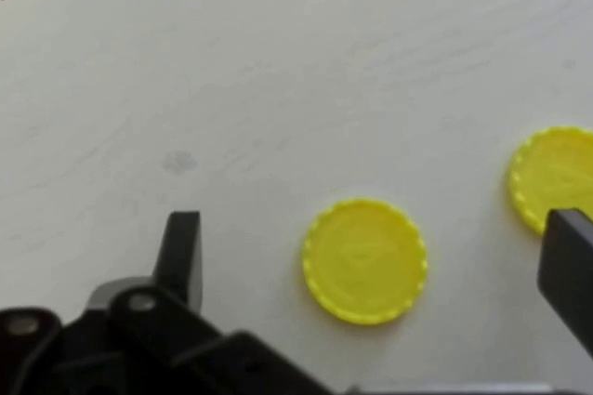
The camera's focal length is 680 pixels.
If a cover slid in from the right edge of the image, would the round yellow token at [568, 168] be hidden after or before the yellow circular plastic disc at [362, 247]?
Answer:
before
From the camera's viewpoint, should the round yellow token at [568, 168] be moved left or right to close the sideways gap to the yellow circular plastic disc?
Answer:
left
